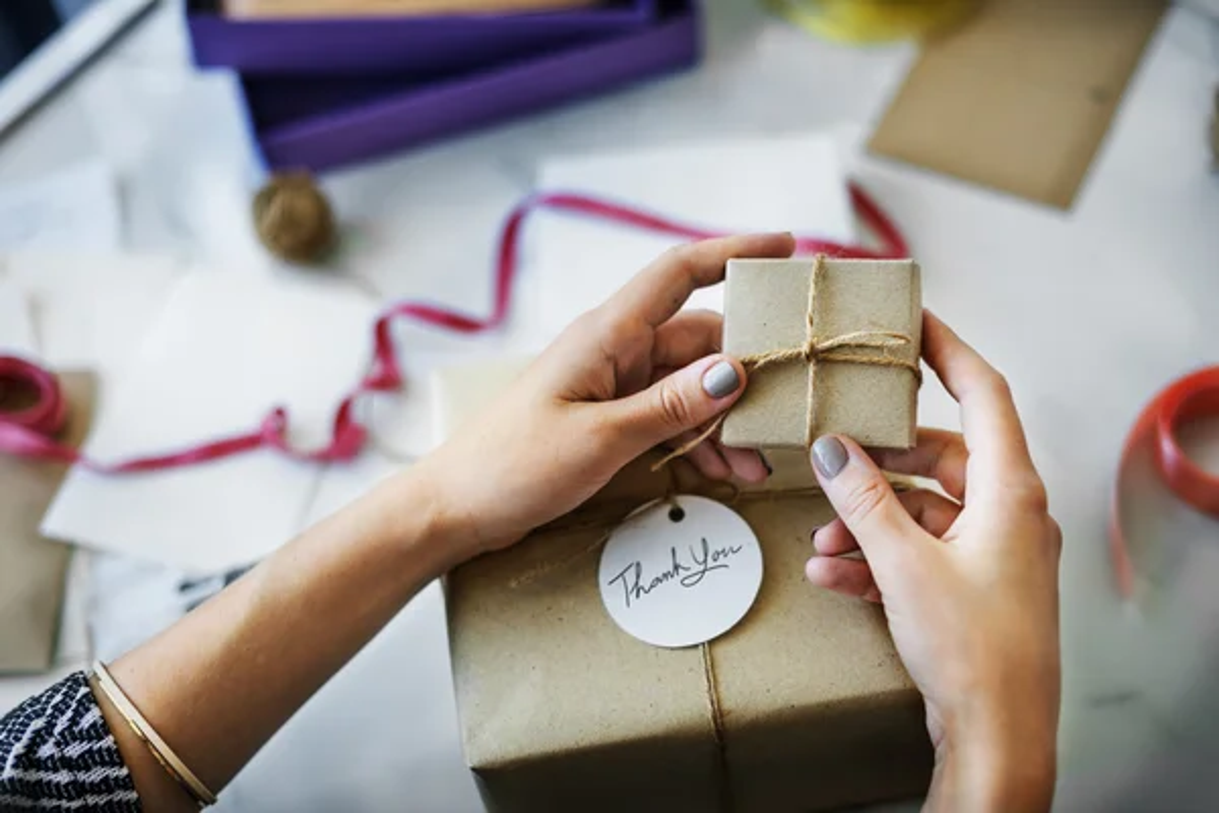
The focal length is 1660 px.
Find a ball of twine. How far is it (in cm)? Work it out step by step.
Pixel: (293, 218)
Edge pixels: (273, 177), (315, 261)
Span in pixels = √((315 − 273)² + (261 − 177)²) = 94 px
Actual span ≈ 3.8 cm
Depth = focal length × actual span / span in pixels = 1660 × 3.8 / 94 = 67.1 cm
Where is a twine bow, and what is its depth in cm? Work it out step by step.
Pixel: (817, 356)
Edge pixels: (653, 466), (905, 334)
Span in pixels = √((905 − 653)² + (466 − 334)²) = 284 px
Actual span ≈ 8.5 cm
Depth = focal length × actual span / span in pixels = 1660 × 8.5 / 284 = 49.7 cm
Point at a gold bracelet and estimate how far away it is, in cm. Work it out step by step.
Pixel: (153, 738)
Edge pixels: (94, 663), (208, 805)
Span in pixels = √((208 − 94)² + (805 − 663)²) = 182 px
Actual span ≈ 5.7 cm
Depth = focal length × actual span / span in pixels = 1660 × 5.7 / 182 = 52.0 cm
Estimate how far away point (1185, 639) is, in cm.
57.9
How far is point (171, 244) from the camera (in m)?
0.711
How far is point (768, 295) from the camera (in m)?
0.504
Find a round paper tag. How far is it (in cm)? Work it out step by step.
Pixel: (681, 572)
Edge pixels: (602, 598), (756, 545)
Span in pixels = √((756 − 602)² + (598 − 545)²) = 163 px
Actual span ≈ 5.2 cm
Depth = focal length × actual span / span in pixels = 1660 × 5.2 / 163 = 53.0 cm
